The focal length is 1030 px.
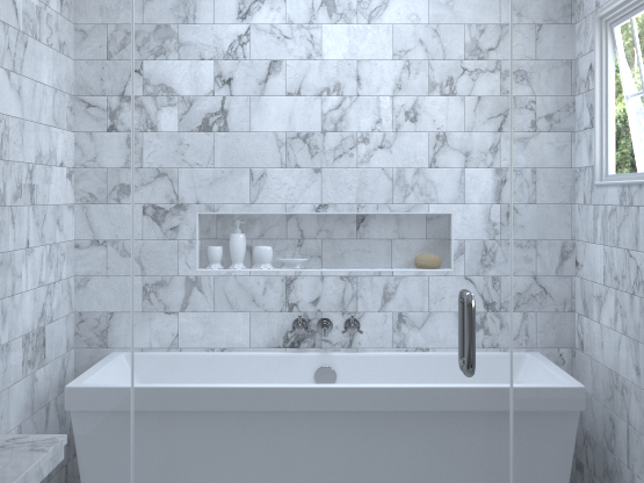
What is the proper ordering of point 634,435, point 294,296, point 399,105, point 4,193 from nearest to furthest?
point 634,435 → point 4,193 → point 294,296 → point 399,105

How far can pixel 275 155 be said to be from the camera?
6618 millimetres

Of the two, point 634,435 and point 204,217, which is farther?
point 204,217

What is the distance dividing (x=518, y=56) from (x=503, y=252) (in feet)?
4.74

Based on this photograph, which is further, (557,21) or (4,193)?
(557,21)

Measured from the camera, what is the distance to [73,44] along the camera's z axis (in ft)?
23.0

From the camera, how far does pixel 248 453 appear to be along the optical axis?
526cm

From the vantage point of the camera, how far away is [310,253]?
6.46 m

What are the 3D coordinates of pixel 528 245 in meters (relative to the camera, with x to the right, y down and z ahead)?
(1.30, 0.02, 6.48)

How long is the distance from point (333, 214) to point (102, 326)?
159 centimetres

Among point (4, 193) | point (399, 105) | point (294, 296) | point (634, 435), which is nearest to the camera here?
point (634, 435)

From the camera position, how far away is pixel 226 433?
209 inches

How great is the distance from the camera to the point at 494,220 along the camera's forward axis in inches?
256

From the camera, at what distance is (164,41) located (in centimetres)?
698

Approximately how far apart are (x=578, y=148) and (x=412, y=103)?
3.69 ft

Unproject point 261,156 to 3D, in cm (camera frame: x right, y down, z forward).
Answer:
(-39, -55, 662)

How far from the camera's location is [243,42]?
22.8 feet

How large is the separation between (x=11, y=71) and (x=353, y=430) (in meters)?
3.00

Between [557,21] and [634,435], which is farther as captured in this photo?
[557,21]

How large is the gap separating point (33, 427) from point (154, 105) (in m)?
2.28

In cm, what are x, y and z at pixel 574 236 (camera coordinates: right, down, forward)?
(161, -3, 655)

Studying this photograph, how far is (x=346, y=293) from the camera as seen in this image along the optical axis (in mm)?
6268

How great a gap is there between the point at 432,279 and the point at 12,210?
252 centimetres
